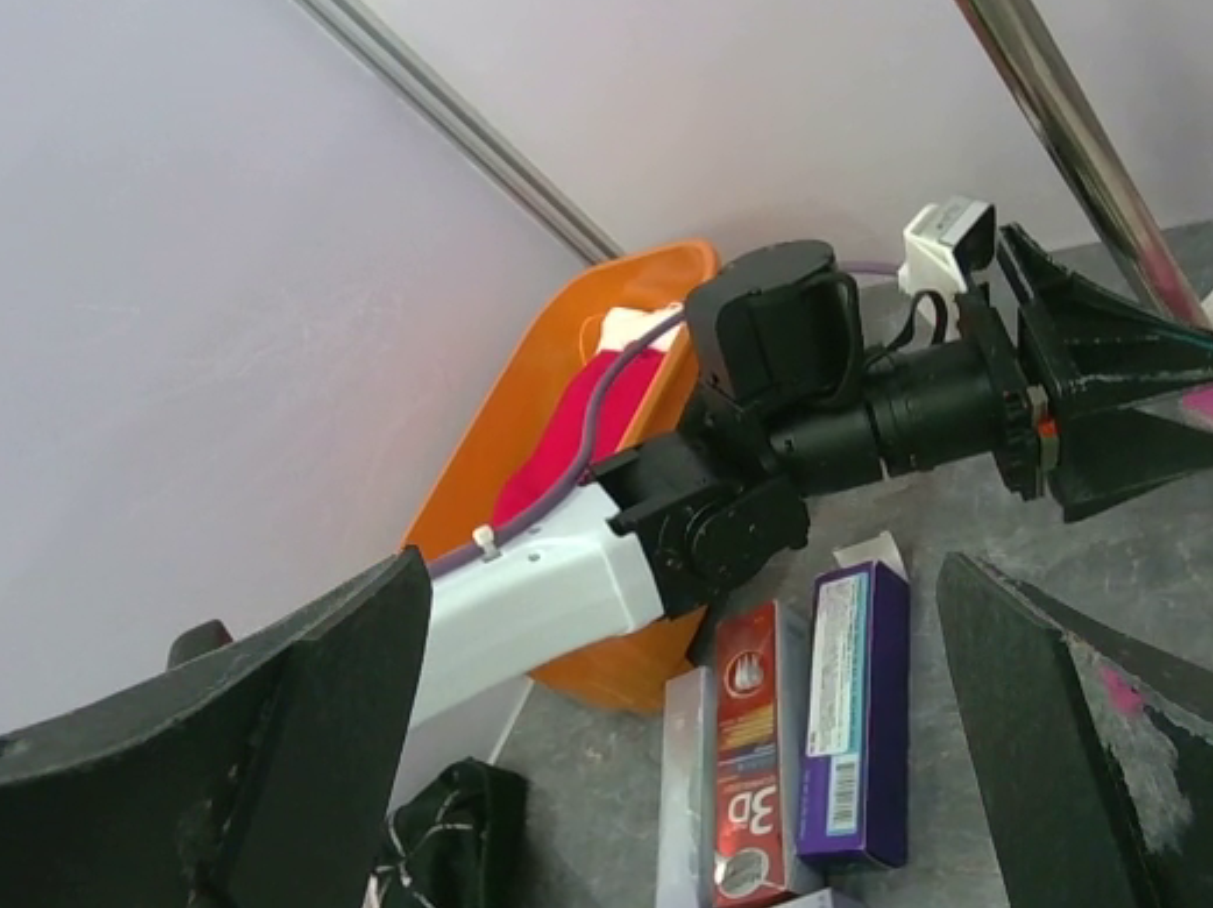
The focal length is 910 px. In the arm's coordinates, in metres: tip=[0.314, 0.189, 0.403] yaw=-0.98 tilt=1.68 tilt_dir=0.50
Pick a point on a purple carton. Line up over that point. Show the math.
Purple carton: at (850, 820)
Going straight down, the gripper lands: below the picture
Error right in the picture ≈ -0.172 m
Error up in the picture ≈ 0.143 m
Picture right, in the arm's axes = (cos(yaw), sin(yaw)) = (cos(-0.98), sin(-0.98)) = (0.557, -0.830)
Picture up, in the arm's axes = (-sin(yaw), cos(yaw)) = (0.830, 0.557)
Move = error right × picture right + error up × picture up = -0.172 × (0.557, -0.830) + 0.143 × (0.830, 0.557) = (0.023, 0.222) m
Goal = tip + move = (0.314, 0.189) + (0.023, 0.222) = (0.337, 0.411) m
Length of the move = √(0.023² + 0.222²) = 0.223 m
Already lined up (within 0.02 m)? 0.223 ≥ 0.02, so no
